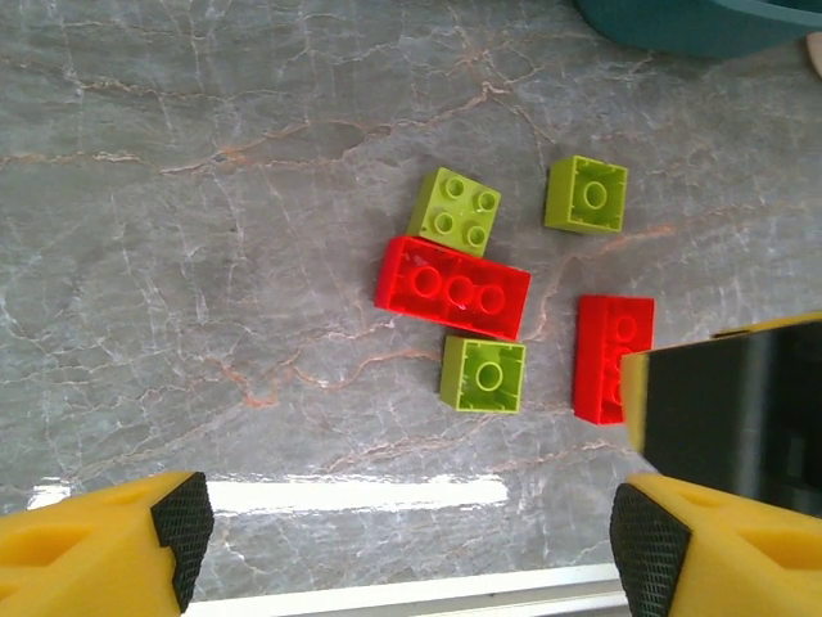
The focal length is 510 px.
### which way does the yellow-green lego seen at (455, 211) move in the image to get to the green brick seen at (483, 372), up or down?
Down.

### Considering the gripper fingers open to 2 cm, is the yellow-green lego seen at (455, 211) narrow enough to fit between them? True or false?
False.

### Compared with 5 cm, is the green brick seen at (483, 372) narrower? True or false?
True.

